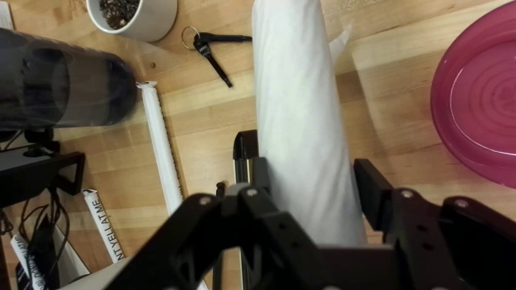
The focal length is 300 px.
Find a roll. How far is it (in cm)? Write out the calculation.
Position in the image: (300, 108)
Edge pixels: (257, 127), (342, 120)
Apparent size = sqrt((342 - 257)^2 + (127 - 120)^2) = 85 px
Real size ≈ 4.6 cm
Depth = focal length * real size / apparent size = 300 * 4.6 / 85 = 16.2 cm
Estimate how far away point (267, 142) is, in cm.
15.8
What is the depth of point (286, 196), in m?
0.142
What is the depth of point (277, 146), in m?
0.152
